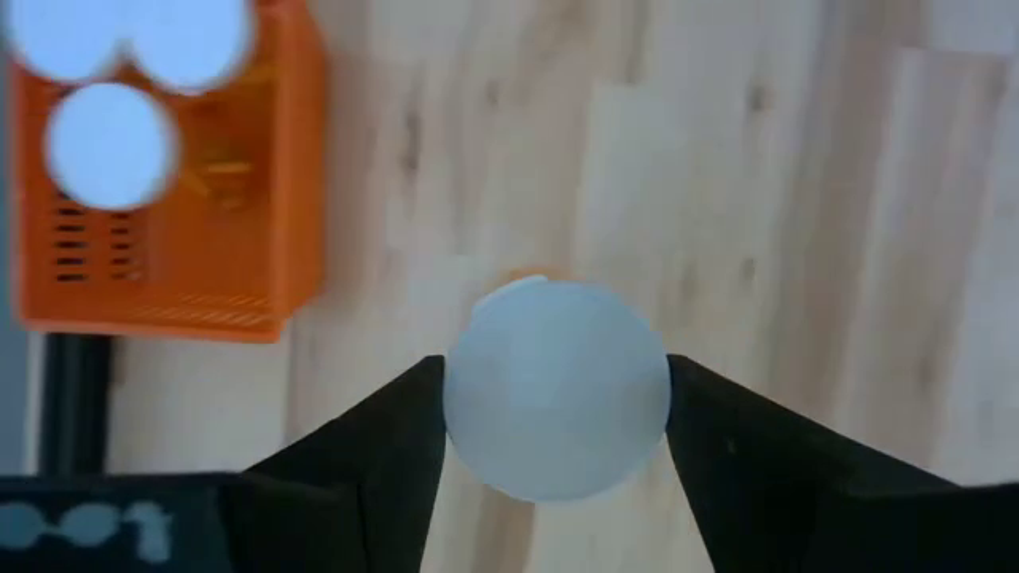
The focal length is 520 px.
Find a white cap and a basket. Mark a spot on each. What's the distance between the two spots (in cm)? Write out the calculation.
White cap: at (112, 132), depth ~ 18.2 cm
Basket: at (196, 268), depth ~ 24.9 cm
Gap in the image plane ~ 4.7 cm
Depth gap = 24.9 - 18.2 = 6.7 cm
Straight-line distance = sqrt(gap in the image plane**2 + depth gap**2) = sqrt(4.7**2 + 6.7**2) = 8.2 cm
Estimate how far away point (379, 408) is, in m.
0.080
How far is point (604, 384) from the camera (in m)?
0.099
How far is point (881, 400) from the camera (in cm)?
23.2
